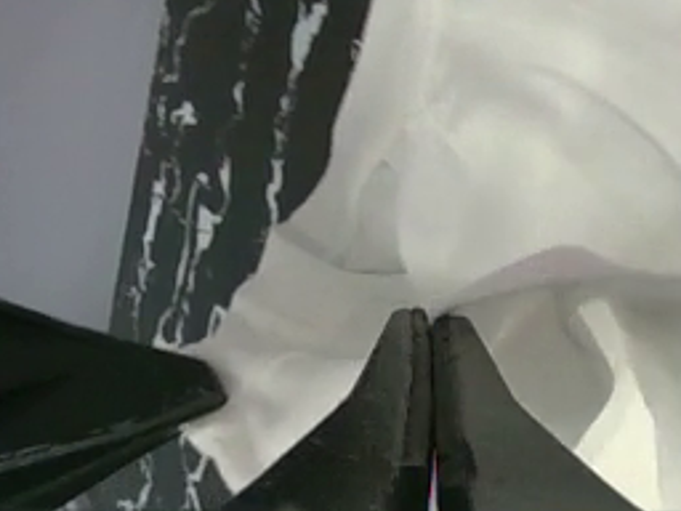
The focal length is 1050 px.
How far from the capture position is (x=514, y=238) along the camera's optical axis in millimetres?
262

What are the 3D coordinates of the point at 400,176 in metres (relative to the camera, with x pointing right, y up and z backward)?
(0.018, 0.023, -0.303)

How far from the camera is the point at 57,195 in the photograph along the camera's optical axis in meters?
0.545

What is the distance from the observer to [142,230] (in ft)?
1.604

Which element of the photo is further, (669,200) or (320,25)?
(320,25)

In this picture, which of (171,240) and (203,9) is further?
(171,240)

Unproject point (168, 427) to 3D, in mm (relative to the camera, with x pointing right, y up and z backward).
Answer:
(-44, -45, -281)

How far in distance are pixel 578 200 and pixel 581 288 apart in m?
0.021

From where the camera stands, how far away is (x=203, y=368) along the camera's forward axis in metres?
0.289

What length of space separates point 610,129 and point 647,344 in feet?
0.162

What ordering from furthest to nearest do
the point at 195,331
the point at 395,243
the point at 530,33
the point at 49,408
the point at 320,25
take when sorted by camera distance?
the point at 195,331
the point at 320,25
the point at 395,243
the point at 49,408
the point at 530,33

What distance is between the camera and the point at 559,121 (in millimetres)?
246

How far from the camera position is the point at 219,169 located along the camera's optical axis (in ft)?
1.371

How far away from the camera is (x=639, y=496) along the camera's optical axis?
0.228m

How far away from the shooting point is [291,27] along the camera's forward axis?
363 millimetres

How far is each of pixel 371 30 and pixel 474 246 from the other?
81 mm

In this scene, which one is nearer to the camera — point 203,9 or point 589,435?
point 589,435

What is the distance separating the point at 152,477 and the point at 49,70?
0.197m

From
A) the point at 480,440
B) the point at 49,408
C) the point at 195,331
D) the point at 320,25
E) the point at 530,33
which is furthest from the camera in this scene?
the point at 195,331

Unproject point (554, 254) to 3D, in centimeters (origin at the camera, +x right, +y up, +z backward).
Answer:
(5.2, 0.0, -24.9)

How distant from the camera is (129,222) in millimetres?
500

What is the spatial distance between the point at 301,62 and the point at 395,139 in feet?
0.227

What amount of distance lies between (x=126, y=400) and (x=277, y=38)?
0.150 meters
